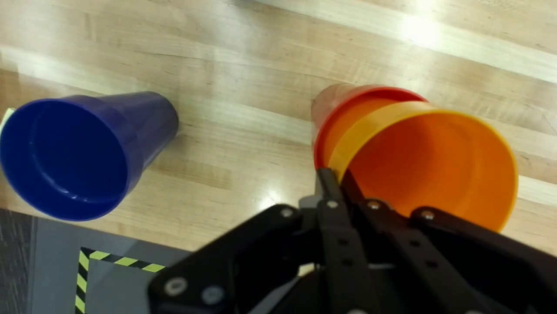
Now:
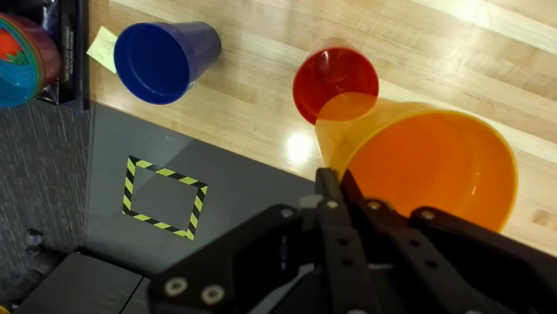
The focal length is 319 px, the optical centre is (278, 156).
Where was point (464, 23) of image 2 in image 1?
[481, 66]
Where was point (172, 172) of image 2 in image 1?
[134, 260]
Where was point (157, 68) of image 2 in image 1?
[83, 161]
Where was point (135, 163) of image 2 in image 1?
[88, 255]
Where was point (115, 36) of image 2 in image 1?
hidden
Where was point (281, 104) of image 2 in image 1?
[264, 185]
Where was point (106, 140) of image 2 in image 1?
[52, 233]
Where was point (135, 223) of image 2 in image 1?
out of view
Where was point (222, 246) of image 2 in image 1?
on the gripper
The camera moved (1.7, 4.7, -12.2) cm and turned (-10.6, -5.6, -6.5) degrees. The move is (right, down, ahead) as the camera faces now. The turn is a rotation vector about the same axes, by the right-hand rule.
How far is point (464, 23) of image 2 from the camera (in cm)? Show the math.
Same point in image 1: (481, 66)
Lens distortion: small
With the camera's turn undone = (481, 66) rotated by (10.6, 5.6, 6.5) degrees = (559, 18)
Disparity in x = 559 - 464 = 95 px
Pixels from centre = 559 - 278 = 281 px
Depth = (focal length * move right - pixels from centre * move ahead) / disparity = (319 * 1.7 - 281 * (-12.2)) / 95 = (542.3 - (-3428.2)) / 95 = 3970.5 / 95 = 41.8 cm
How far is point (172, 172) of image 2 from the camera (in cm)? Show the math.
Same point in image 1: (134, 260)
Lens distortion: small
With the camera's turn undone = (134, 260) rotated by (10.6, 5.6, 6.5) degrees = (168, 181)
Disparity in y = 181 - 172 = 9 px, too small to triangulate
Depth by eye ~ 180.4 cm
